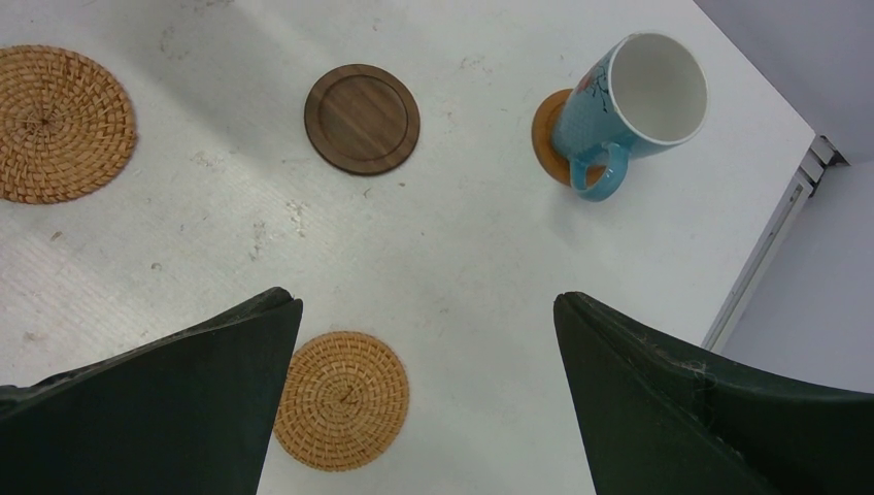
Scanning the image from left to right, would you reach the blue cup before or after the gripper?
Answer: after
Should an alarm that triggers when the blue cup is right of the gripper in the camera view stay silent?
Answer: no
